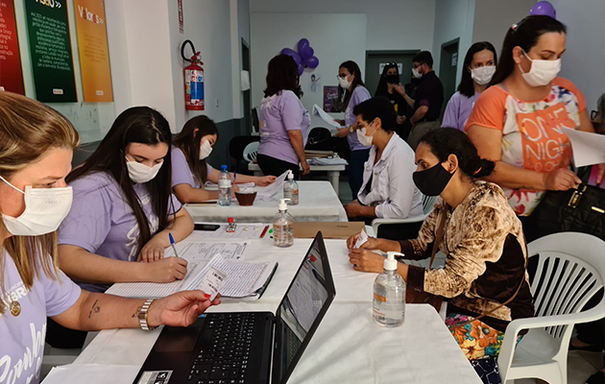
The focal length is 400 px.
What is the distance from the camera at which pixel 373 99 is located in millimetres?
2631

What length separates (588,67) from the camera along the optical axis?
2.83 metres

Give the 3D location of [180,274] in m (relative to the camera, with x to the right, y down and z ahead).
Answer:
(-0.39, 0.26, 1.28)

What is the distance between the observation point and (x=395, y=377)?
85 centimetres

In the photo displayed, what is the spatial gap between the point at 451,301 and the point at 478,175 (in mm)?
466

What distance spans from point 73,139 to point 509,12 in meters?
6.19

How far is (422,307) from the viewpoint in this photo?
3.69 ft

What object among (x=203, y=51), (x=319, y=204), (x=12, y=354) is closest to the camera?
(x=12, y=354)

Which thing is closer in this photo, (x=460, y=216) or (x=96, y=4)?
(x=460, y=216)

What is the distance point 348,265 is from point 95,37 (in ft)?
6.61

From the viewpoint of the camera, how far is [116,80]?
265cm

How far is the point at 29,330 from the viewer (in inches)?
35.1

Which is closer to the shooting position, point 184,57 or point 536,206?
point 536,206

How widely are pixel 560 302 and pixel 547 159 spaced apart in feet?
2.25

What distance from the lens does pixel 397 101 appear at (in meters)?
5.80

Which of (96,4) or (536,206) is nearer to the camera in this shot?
(536,206)

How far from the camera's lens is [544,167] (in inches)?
74.4

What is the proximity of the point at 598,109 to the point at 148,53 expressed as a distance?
9.09 ft

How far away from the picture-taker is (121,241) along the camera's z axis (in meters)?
1.51

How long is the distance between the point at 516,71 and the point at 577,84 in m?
1.48

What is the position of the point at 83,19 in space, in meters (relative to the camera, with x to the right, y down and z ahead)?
(-1.20, -0.94, 2.20)

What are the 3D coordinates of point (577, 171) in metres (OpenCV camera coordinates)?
(1.38, -0.10, 2.03)

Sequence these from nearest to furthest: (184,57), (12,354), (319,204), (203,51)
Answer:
(12,354) → (319,204) → (184,57) → (203,51)
